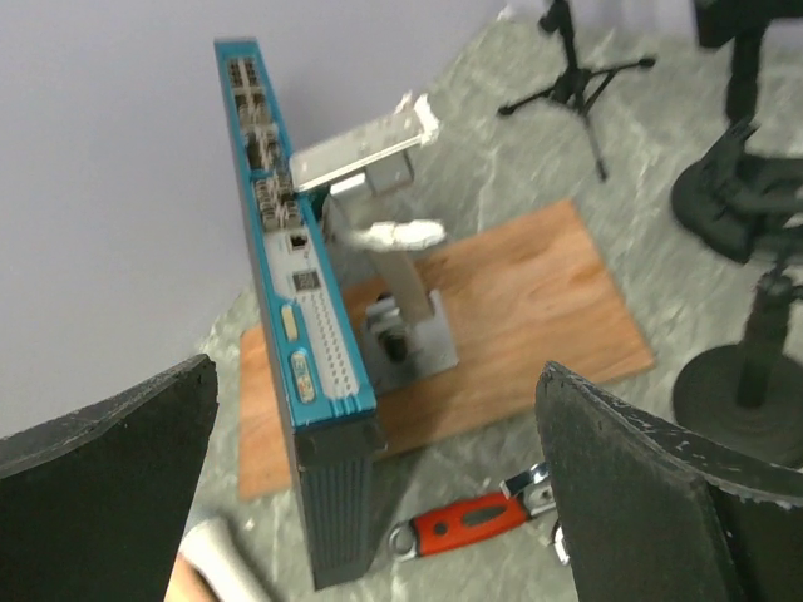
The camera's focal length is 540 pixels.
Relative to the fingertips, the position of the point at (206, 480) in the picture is lower.
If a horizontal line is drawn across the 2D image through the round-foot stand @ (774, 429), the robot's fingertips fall above it.
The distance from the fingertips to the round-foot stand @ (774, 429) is 400 millimetres.
